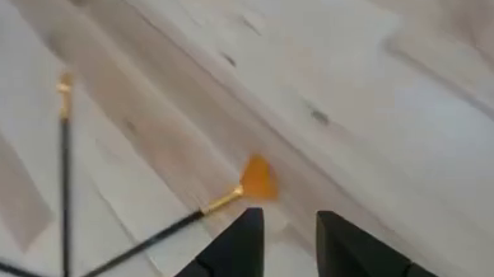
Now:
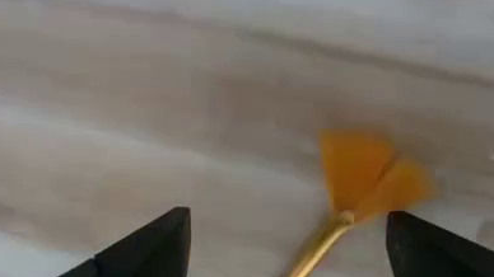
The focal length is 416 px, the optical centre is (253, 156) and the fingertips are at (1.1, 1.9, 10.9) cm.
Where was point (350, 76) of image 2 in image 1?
[270, 139]
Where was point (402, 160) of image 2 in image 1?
[272, 178]
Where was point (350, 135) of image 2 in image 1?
[259, 159]
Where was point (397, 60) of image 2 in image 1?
[289, 141]
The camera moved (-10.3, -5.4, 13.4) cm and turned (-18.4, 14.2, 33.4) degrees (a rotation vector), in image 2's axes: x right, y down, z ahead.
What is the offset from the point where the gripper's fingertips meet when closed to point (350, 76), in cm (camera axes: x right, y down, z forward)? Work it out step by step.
Same point in image 1: (270, 139)
Lens distortion: small
Without the rotation = (270, 139) rotated by (18.4, -14.2, -33.4) degrees = (114, 28)
Parallax in x = 114 - 350 = -236 px
Pixels from centre = 114 - 253 = -139 px
Depth = (focal length · move right - pixels from centre · move ahead) / parallax = (416 · (-10.3) - (-139) · 13.4) / (-236) = (-4284.8 - (-1862.6)) / (-236) = -2422.2 / (-236) = 10.3 cm
Right of the camera = (x - centre x) · depth / focal length = (350 - 253) · 10.3 / 416 = 2.4 cm
Down from the camera = (y - centre y) · depth / focal length = (76 - 156) · 10.3 / 416 = -2.0 cm
Offset = (right, down, depth) - fingertips = (2.4, -2.0, 10.3) - (1.1, 1.9, 10.9) = (1.3, -3.9, -0.6) cm
Between the fingers? no
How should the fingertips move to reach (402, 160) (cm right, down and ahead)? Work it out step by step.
Same point in image 1: (272, 178)
Lens distortion: small
Without the rotation = (272, 178) rotated by (18.4, -14.2, -33.4) degrees = (141, 64)
Parallax in x = 141 - 402 = -261 px
Pixels from centre = 141 - 253 = -112 px
Depth = (focal length · move right - pixels from centre · move ahead) / parallax = (416 · (-10.3) - (-112) · 13.4) / (-261) = (-4284.8 - (-1500.8)) / (-261) = -2784 / (-261) = 10.7 cm
Right of the camera = (x - centre x) · depth / focal length = (402 - 253) · 10.7 / 416 = 3.8 cm
Down from the camera = (y - centre y) · depth / focal length = (160 - 156) · 10.7 / 416 = 0.1 cm
Offset = (right, down, depth) - fingertips = (3.8, 0.1, 10.7) - (1.1, 1.9, 10.9) = (2.7, -1.8, -0.2) cm
Between the fingers? maybe
